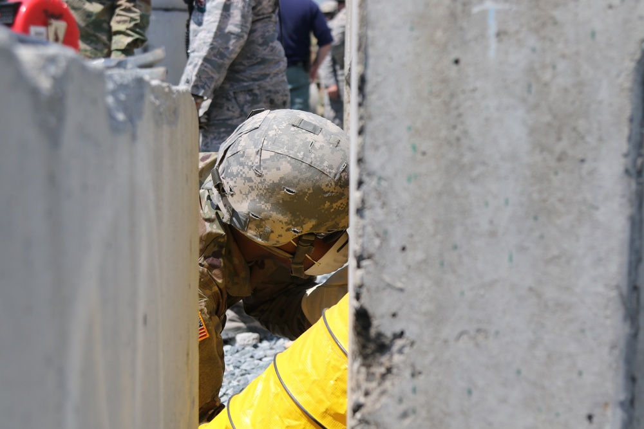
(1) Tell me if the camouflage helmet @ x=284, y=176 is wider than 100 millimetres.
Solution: yes
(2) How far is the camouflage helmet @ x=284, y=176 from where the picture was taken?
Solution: Roughly 172.3 centimetres.
